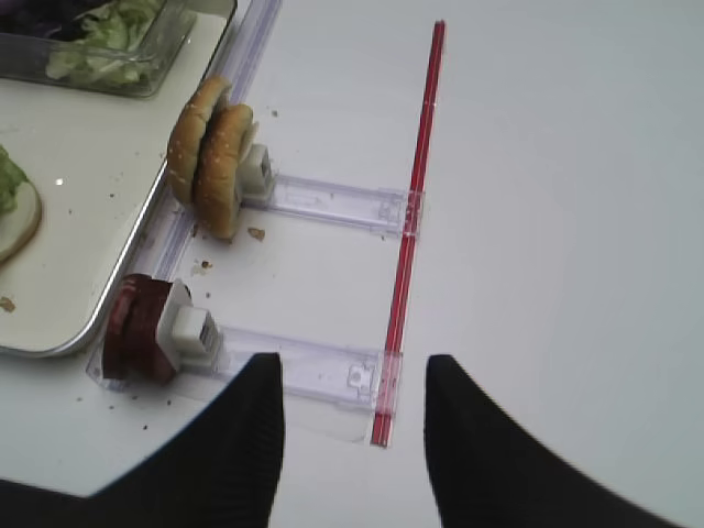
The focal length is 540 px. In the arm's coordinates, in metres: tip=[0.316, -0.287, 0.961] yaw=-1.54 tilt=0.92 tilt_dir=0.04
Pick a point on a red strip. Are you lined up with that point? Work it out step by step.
Red strip: at (394, 336)
Going straight down, the gripper lands at: (350, 504)
Offset right in the image ≈ 0.027 m
Offset up in the image ≈ 0.100 m
Image right, in the arm's axes = (cos(yaw), sin(yaw)) = (cos(-1.54), sin(-1.54)) = (0.031, -1.000)
Image up, in the arm's axes = (-sin(yaw), cos(yaw)) = (1.000, 0.031)
Move = offset right · image right + offset up · image up = 0.027 · (0.031, -1.000) + 0.100 · (1.000, 0.031) = (0.101, -0.024) m
New position = tip + move = (0.316, -0.287) + (0.101, -0.024) = (0.417, -0.311) m
Distance to move = √(0.101² + (-0.024)²) = 0.104 m
Lined up (within 0.02 m)? 0.104 ≥ 0.02, so no
